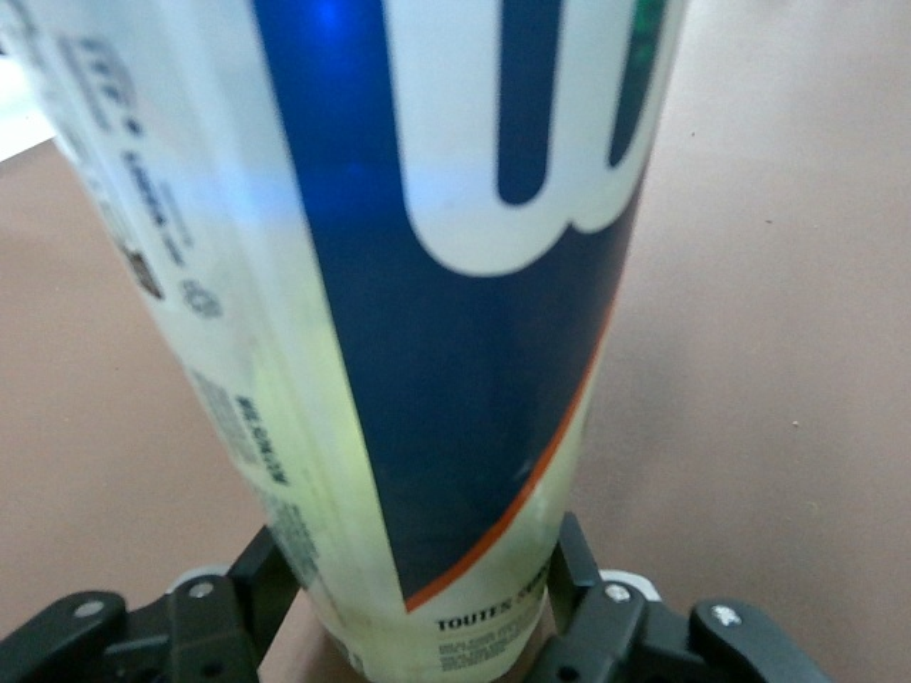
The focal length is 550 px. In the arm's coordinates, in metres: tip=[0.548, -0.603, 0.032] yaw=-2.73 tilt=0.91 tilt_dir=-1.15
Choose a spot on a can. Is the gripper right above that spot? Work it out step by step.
Can: pixel (365, 202)
Where the gripper would land: (432, 600)
Gap right in the image ≈ 0.004 m
Gap up in the image ≈ -0.026 m (measured parallel to the ground, though from here the point appears above the landing spot)
Image right, in the arm's axes = (cos(yaw), sin(yaw)) = (cos(-2.73), sin(-2.73)) = (-0.916, -0.400)
Image up, in the arm's axes = (-sin(yaw), cos(yaw)) = (0.400, -0.916)
Move = gap right * image right + gap up * image up = 0.004 * (-0.916, -0.400) + (-0.026) * (0.400, -0.916) = (-0.014, 0.022) m
Target = tip + move = (0.548, -0.603) + (-0.014, 0.022) = (0.534, -0.581) m
Distance to move = sqrt((-0.014)^2 + 0.022^2) = 0.026 m
Lined up (within 0.02 m)? 0.026 >= 0.02, so no
